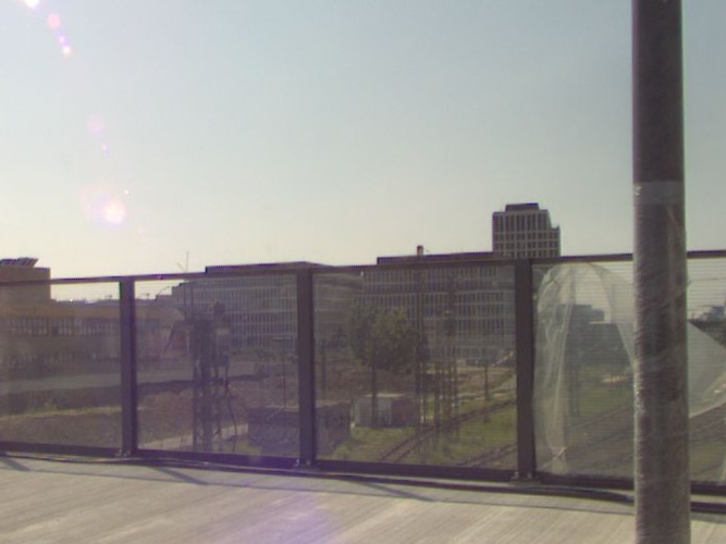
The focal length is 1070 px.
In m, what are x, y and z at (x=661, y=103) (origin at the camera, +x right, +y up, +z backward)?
(1.13, 0.62, -4.46)

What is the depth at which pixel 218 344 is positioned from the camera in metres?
25.7

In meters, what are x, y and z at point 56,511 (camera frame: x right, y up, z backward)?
(-2.31, -1.74, -7.76)

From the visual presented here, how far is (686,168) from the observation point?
14.6 ft

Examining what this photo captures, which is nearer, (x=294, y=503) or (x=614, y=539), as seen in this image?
(x=614, y=539)

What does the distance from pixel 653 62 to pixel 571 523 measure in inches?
154

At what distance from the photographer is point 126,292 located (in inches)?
421

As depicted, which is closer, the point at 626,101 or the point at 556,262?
the point at 626,101

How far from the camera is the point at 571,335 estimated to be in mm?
9159

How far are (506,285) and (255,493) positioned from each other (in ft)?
9.00

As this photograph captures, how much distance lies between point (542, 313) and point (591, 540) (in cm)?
254

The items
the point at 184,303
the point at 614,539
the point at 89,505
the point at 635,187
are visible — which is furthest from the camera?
the point at 184,303

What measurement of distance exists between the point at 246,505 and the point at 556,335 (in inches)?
116

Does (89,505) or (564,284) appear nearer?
(89,505)

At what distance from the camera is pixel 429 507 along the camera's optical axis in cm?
810

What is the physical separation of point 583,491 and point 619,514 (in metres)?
0.51

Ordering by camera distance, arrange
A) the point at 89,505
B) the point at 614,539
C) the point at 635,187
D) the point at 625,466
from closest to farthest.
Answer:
the point at 635,187 < the point at 614,539 < the point at 89,505 < the point at 625,466

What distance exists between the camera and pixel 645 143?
14.6 ft

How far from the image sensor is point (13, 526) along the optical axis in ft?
23.6

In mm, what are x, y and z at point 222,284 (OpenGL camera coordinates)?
(-1361, -110, -10246)

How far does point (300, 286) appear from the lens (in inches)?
391

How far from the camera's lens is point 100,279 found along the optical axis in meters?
10.9

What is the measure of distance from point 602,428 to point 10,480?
5.09 metres
